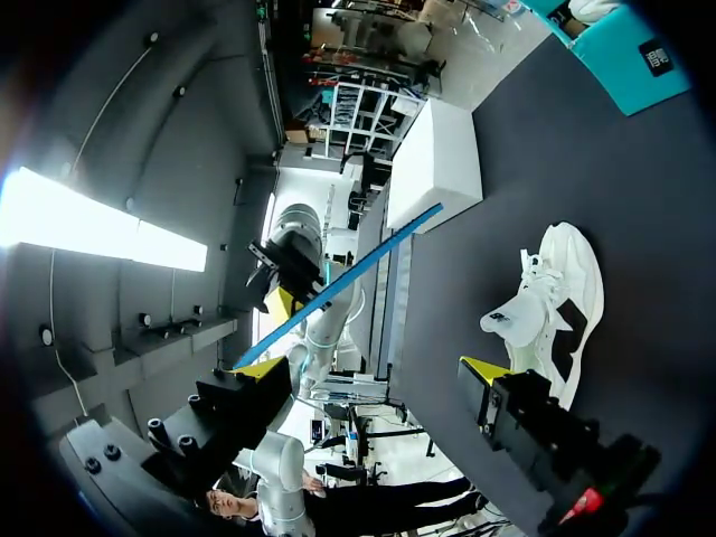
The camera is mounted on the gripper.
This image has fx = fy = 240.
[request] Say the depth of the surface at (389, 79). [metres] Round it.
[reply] approx. 2.40 metres
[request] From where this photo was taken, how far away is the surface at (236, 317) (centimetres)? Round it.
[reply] approx. 421 centimetres
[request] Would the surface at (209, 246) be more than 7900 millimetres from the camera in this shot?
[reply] no
